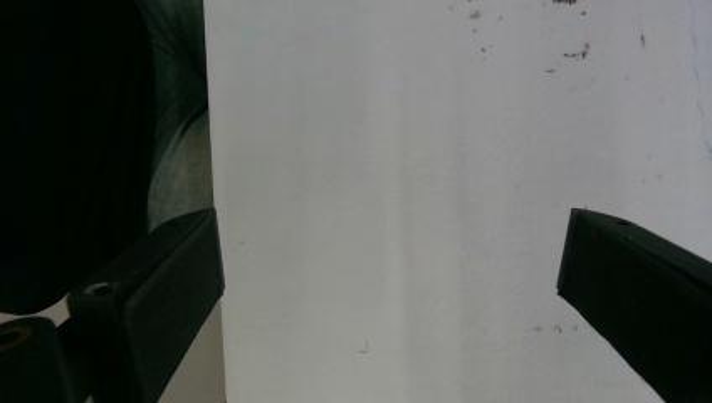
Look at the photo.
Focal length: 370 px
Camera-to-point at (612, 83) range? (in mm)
Approx. 211 mm.
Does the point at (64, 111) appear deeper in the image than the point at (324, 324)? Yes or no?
Yes.
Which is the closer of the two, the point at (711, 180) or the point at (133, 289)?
The point at (133, 289).
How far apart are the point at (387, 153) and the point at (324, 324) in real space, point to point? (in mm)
Approx. 119 mm.
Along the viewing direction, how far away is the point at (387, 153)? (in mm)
Approx. 234 mm.
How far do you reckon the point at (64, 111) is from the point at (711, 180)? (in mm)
Approx. 455 mm.
